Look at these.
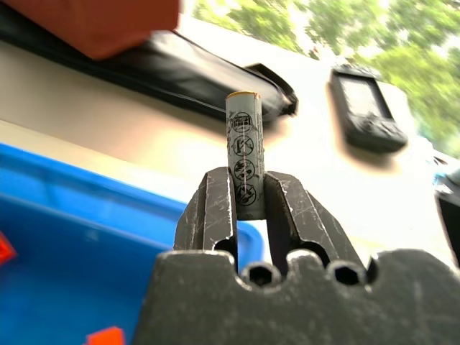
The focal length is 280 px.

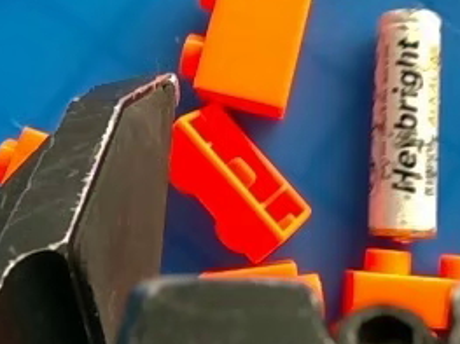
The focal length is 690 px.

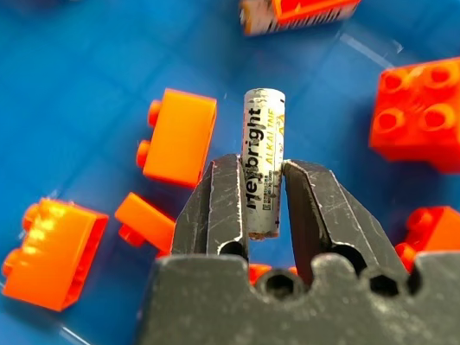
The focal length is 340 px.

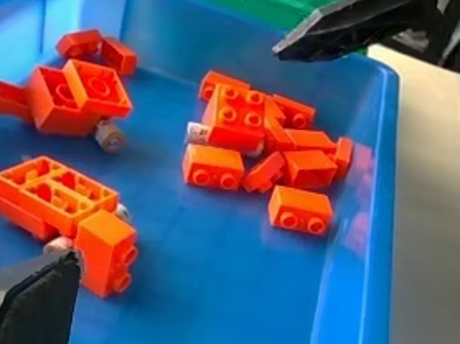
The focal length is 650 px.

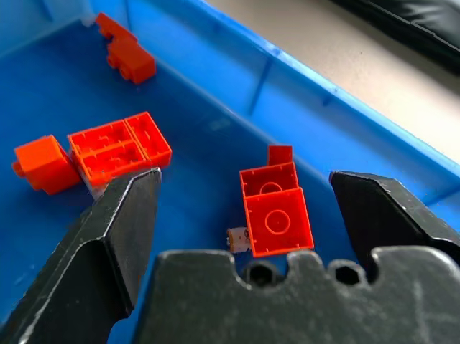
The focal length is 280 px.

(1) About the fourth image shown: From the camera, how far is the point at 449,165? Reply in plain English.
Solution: Seen from the camera, the point at 449,165 lies at a depth of 19.2 inches.
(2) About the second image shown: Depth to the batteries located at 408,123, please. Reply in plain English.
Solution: From the lens, the batteries located at 408,123 are about 5.9 inches away.
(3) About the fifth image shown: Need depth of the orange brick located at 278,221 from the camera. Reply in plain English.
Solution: The z-distance from the camera to the orange brick located at 278,221 is 5.8 inches.
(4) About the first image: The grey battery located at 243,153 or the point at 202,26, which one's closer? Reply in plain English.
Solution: Comparing how far the point at 202,26 and the grey battery located at 243,153 are from the camera, the nearer is the grey battery located at 243,153.
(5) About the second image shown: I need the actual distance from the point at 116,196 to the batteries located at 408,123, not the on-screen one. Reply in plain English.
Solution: The 3D distance between the point at 116,196 and the batteries located at 408,123 comes to 3.6 inches.
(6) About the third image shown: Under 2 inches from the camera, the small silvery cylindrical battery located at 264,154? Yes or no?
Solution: No
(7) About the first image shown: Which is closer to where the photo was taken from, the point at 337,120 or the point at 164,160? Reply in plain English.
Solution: For the point at 337,120 versus the point at 164,160, closer to the camera is the point at 164,160.
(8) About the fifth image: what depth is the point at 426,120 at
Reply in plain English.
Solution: In camera coordinates, the point at 426,120 has a depth of 9.8 inches.
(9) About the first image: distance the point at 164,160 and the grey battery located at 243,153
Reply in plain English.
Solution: The point at 164,160 and the grey battery located at 243,153 sit about 8.2 inches from each other.
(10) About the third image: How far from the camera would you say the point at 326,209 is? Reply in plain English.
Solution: From the lens, the point at 326,209 is about 2.9 inches away.
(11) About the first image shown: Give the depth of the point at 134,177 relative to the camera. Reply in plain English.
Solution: The point at 134,177 sits 10.8 inches from the camera.
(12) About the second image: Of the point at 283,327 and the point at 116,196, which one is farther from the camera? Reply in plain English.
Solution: Of the point at 116,196 and the point at 283,327, the one farther from the camera is the point at 116,196.
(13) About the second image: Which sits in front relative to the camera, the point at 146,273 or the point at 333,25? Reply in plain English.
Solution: When the point at 146,273 and the point at 333,25 are compared by distance to the camera, the closer is the point at 146,273.
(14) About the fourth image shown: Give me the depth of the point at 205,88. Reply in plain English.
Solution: The distance from the camera to the point at 205,88 comes out to 17.9 inches.
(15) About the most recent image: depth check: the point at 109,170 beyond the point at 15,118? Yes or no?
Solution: No
